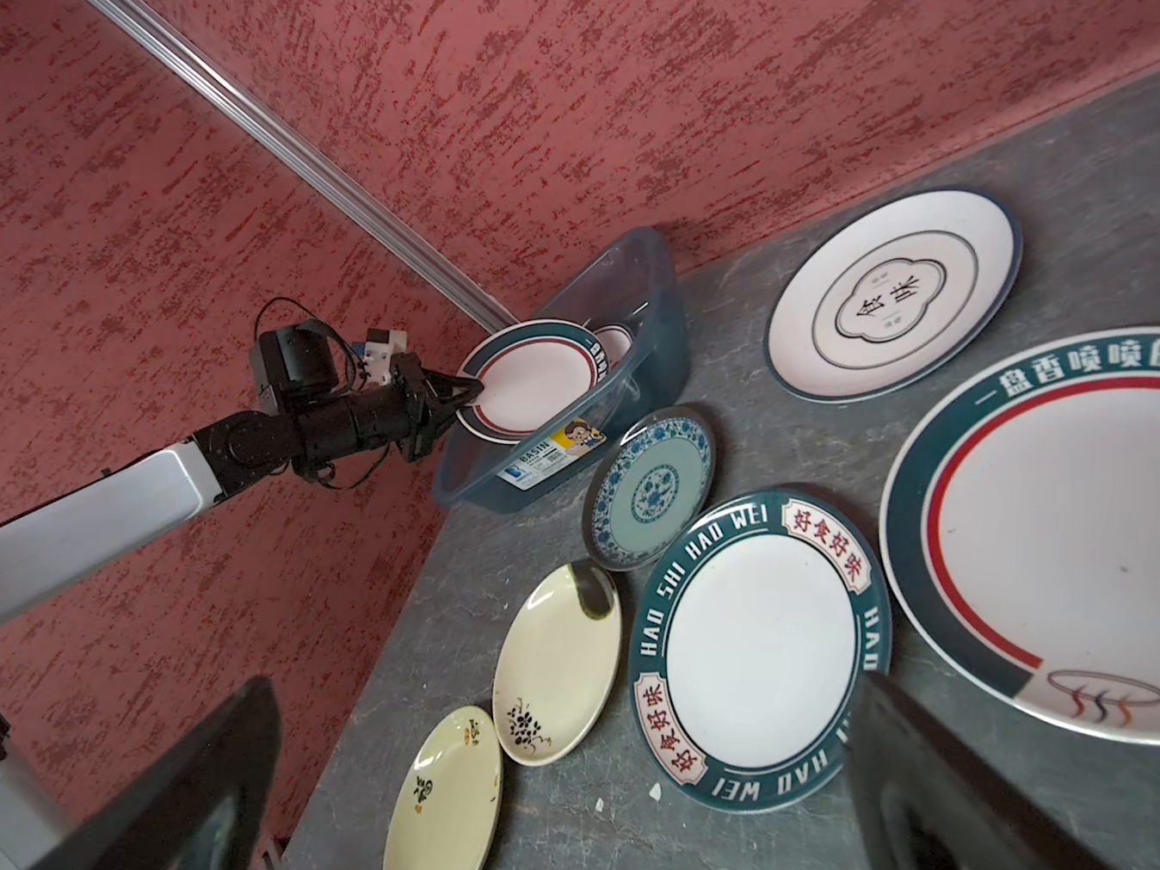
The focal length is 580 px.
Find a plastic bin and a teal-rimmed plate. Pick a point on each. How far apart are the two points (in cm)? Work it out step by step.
Plastic bin: pixel (625, 290), depth ≈ 70.4 cm
Teal-rimmed plate: pixel (1135, 505), depth ≈ 25.8 cm
Gap in the image plane ≈ 23.3 cm
Depth gap = 70.4 - 25.8 = 44.6 cm
Total distance = sqrt(gap in the image plane^2 + depth gap^2) = sqrt(23.3^2 + 44.6^2) = 50.3 cm
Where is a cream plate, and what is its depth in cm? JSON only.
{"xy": [556, 666], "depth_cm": 48.7}
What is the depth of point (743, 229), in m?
0.65
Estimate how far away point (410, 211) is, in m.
0.88
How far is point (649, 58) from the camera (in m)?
0.53
